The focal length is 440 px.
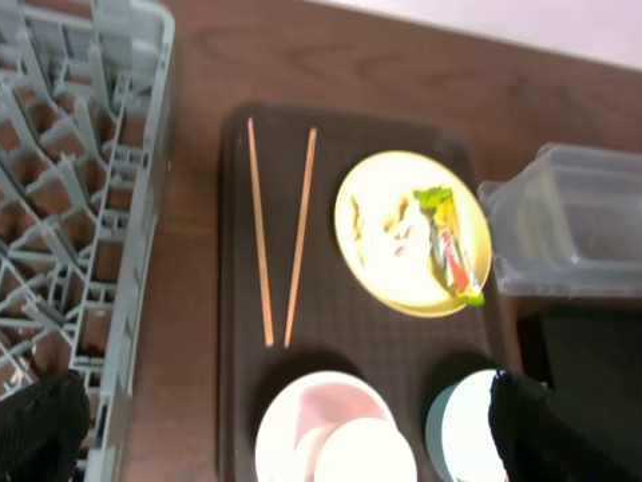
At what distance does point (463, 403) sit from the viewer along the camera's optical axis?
1.397ft

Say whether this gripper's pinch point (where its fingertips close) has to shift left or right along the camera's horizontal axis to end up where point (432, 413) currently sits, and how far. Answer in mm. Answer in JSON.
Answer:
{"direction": "right", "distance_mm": 113}

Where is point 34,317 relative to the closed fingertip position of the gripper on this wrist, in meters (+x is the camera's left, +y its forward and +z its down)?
(0.201, 0.206, 0.023)

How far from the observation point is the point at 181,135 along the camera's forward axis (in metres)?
0.44

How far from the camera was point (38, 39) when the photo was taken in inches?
15.24

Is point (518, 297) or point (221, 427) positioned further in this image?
point (518, 297)

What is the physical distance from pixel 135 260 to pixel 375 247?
0.838 ft

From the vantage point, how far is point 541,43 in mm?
692

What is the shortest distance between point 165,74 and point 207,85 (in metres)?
0.13

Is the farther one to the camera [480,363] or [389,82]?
[389,82]

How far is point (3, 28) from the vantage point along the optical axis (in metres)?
0.37

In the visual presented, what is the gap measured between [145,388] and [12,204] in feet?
0.65

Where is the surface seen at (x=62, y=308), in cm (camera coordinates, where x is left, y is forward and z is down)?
(20.9, 33.3, 5.5)

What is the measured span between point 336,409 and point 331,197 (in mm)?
218

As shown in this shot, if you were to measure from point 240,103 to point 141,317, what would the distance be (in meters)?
0.25

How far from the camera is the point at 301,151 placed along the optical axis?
0.48 m

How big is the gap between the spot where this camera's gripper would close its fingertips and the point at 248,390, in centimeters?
30.3

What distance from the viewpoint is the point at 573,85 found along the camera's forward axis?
2.268 ft

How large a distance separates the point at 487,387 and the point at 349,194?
0.24m

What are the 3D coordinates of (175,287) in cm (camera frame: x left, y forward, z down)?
(13.2, 38.6, 4.2)

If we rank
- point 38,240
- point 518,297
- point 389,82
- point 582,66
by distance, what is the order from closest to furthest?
point 38,240, point 518,297, point 389,82, point 582,66

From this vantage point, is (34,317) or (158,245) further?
(158,245)

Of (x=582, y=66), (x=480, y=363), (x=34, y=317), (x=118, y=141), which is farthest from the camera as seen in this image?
(x=582, y=66)

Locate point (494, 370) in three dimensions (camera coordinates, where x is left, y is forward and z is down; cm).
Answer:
(-18.0, 46.8, 13.5)

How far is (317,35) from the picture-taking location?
555 mm

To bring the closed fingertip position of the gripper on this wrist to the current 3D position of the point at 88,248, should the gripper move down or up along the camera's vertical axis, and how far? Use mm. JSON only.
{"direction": "up", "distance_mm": 28}

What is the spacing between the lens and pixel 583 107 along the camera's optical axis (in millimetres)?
681
